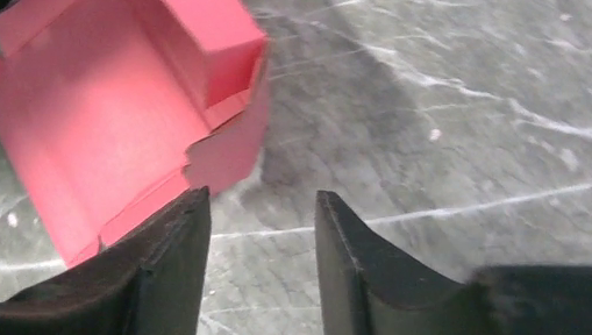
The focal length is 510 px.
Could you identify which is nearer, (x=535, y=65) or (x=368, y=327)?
(x=368, y=327)

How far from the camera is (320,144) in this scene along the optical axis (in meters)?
0.237

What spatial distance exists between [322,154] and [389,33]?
0.214 ft

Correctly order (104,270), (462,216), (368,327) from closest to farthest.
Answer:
(368,327), (104,270), (462,216)

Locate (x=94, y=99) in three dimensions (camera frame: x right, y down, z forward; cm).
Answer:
(-10.6, -3.6, 26.2)

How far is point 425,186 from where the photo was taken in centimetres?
22.3

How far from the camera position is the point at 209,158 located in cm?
19.3

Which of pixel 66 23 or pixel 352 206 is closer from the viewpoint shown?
pixel 352 206

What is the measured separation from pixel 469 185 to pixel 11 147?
236 millimetres

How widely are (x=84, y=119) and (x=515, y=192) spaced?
21.2 centimetres

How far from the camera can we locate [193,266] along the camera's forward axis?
12.0cm

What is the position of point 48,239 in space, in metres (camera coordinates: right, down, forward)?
(-0.132, 0.038, 0.266)

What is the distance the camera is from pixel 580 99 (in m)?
0.212

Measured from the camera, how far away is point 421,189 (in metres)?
0.223

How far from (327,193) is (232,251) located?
0.348ft

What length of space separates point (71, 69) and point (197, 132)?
0.082 m

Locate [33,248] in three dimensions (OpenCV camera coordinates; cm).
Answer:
(-14.1, 4.3, 26.8)

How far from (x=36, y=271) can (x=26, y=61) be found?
4.54 inches

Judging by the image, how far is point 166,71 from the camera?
25.6 cm

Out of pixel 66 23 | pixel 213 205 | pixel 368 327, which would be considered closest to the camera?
pixel 368 327

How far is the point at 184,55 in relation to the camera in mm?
249

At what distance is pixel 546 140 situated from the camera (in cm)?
21.4
